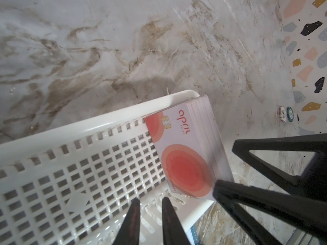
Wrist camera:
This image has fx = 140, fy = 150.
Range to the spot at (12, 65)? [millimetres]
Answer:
The spot at (12, 65) sits about 94 mm away.
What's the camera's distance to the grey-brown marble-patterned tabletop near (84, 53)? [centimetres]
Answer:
It's 12.5 cm away.
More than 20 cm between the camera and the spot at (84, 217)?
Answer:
No.
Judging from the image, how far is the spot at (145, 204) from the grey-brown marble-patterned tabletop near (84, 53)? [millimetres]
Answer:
approx 152 mm
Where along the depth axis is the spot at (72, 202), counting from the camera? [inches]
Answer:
It's about 4.0 in away.
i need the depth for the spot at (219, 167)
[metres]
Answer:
Depth: 0.125 m.
